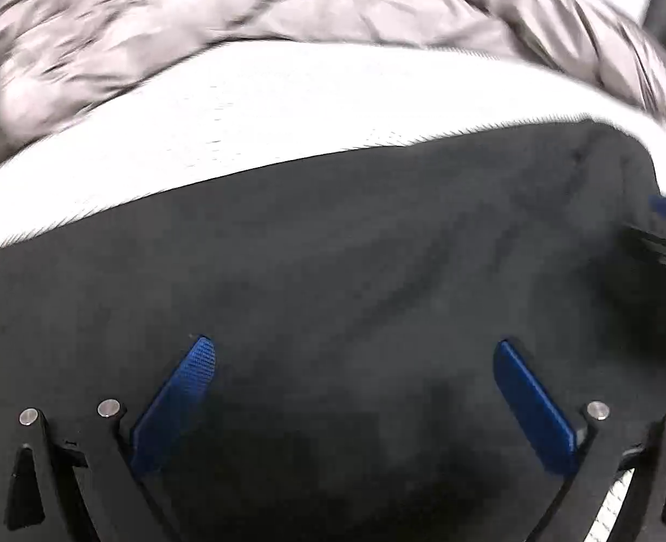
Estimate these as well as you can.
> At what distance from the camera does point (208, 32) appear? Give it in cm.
37.0 centimetres
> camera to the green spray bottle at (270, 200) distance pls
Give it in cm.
no green spray bottle in this image
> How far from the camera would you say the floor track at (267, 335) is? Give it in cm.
not in the image
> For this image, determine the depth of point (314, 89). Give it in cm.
32.0 centimetres
